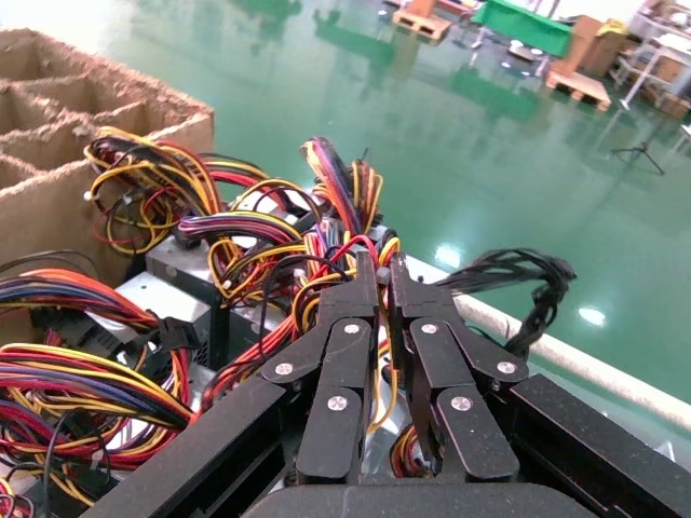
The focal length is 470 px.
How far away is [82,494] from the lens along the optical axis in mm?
232

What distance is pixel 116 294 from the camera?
12.23 inches

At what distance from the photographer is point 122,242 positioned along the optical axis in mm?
384

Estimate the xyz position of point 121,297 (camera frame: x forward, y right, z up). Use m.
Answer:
(0.312, -0.148, -0.025)

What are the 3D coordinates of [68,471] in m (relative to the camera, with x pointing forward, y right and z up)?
(0.230, -0.137, -0.105)

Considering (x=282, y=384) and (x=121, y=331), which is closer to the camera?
(x=282, y=384)

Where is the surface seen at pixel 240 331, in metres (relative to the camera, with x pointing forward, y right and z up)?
(0.376, -0.084, -0.058)

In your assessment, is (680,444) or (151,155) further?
(680,444)

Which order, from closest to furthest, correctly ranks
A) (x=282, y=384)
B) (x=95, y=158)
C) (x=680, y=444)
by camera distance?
(x=282, y=384) < (x=95, y=158) < (x=680, y=444)

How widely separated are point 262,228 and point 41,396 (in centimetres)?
14.8

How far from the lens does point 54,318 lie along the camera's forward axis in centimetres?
30.0

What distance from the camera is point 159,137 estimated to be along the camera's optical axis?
44.8 cm

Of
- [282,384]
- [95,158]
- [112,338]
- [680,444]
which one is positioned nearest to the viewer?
[282,384]

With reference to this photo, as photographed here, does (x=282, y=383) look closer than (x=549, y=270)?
Yes

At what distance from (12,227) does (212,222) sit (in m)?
0.173

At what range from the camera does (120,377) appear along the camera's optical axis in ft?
0.720

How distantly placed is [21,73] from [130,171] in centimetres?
34.2

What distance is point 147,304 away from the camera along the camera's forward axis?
347mm

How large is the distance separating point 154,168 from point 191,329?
0.146 meters

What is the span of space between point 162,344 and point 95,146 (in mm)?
188

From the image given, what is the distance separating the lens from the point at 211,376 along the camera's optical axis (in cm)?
31.0

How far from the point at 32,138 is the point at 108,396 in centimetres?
33.7

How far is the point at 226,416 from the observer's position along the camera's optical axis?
90 mm
